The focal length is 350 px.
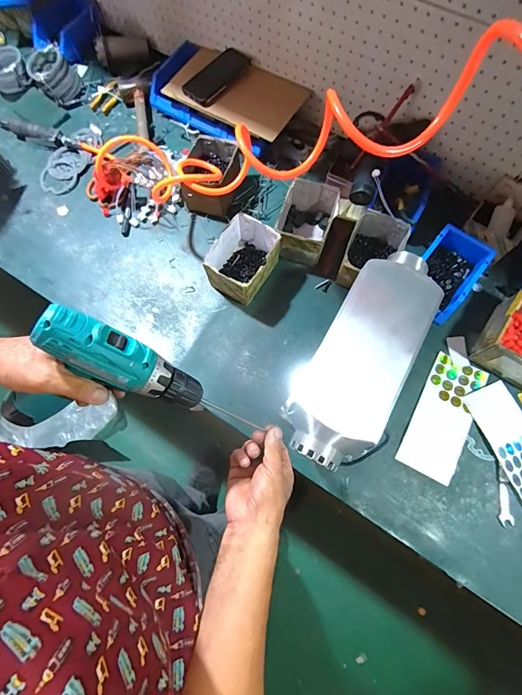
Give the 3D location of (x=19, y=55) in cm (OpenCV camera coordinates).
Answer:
(-65.0, -78.7, 93.2)

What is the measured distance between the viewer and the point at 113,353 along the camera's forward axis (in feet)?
1.152

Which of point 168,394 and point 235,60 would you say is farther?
point 235,60

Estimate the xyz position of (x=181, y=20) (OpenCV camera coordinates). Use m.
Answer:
(-0.205, -0.845, 0.893)

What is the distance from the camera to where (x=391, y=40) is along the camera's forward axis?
0.655 metres

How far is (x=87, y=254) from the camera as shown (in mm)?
827

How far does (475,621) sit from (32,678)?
56.96 inches

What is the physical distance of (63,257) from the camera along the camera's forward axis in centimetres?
83.3

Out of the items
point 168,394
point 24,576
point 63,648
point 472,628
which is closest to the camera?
point 63,648

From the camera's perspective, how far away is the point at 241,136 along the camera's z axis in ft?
1.821

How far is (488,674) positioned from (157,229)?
5.395 ft

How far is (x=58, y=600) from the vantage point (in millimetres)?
204

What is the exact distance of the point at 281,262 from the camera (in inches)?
31.35

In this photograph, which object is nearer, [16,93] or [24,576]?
[24,576]

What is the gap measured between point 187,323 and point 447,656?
4.479ft

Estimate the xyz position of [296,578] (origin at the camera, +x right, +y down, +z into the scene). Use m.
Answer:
(0.130, 0.840, 1.256)

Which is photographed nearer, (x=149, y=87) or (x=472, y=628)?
(x=149, y=87)

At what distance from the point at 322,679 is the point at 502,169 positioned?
1584 millimetres

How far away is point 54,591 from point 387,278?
1.741 feet

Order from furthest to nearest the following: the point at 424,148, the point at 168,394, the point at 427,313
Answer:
the point at 424,148
the point at 427,313
the point at 168,394

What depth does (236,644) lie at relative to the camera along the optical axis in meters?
0.331

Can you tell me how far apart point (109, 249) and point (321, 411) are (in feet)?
2.038

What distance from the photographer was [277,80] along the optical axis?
839 millimetres
